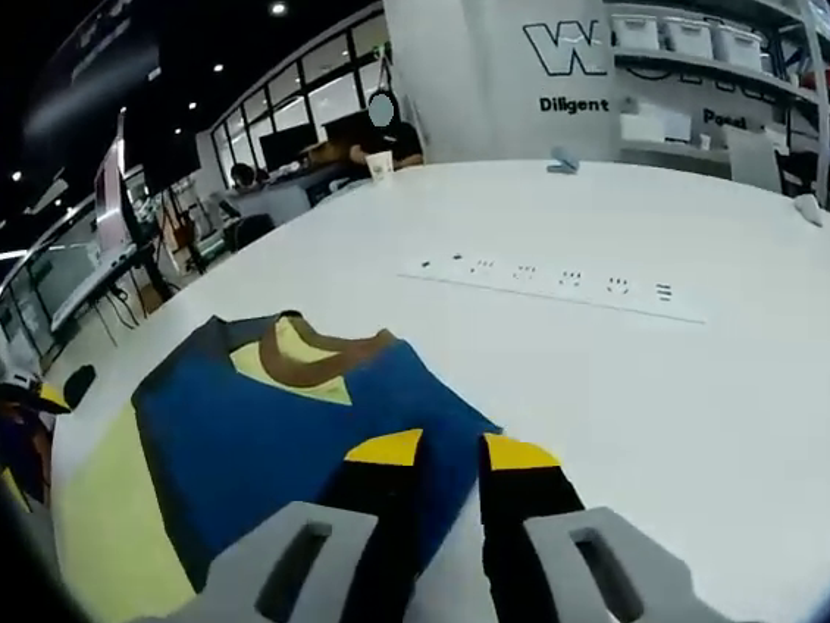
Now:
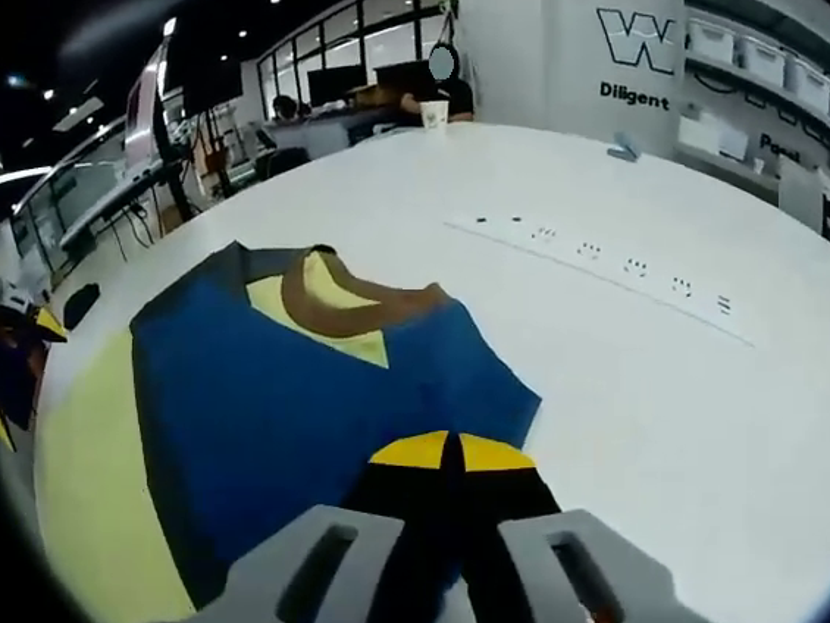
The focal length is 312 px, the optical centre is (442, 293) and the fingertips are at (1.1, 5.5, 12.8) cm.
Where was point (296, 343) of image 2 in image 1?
[274, 396]
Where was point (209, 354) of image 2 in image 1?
[205, 415]
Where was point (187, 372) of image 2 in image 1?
[188, 432]
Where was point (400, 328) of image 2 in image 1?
[358, 371]
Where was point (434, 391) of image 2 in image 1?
[391, 418]
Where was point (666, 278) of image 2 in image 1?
[601, 281]
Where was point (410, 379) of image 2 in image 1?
[370, 412]
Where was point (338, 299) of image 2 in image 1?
[307, 354]
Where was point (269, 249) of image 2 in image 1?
[244, 319]
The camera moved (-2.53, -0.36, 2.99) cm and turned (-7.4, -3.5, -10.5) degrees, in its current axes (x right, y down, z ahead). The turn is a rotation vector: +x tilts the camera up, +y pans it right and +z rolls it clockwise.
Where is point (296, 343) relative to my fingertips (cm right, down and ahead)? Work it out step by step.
Match in image 1: (274, 396)
Lens distortion: too large to triangulate
Depth by eye ~ 16.9 cm
Right of the camera ~ -8.7 cm
Down from the camera ~ 3.0 cm
From the fingertips = (right, down, depth) - fingertips = (-8.7, 3.0, 16.9) - (1.1, 5.5, 12.8) = (-9.8, -2.5, 4.1) cm
If I closed now, would that point be between the fingertips? no
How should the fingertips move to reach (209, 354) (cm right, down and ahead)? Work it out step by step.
Match in image 1: (205, 415)
Lens distortion: too large to triangulate
Depth by eye ~ 16.0 cm
Right of the camera ~ -15.4 cm
Down from the camera ~ 4.1 cm
From the fingertips = (right, down, depth) - fingertips = (-15.4, 4.1, 16.0) - (1.1, 5.5, 12.8) = (-16.5, -1.4, 3.2) cm
If I closed now, would that point be between the fingertips? no
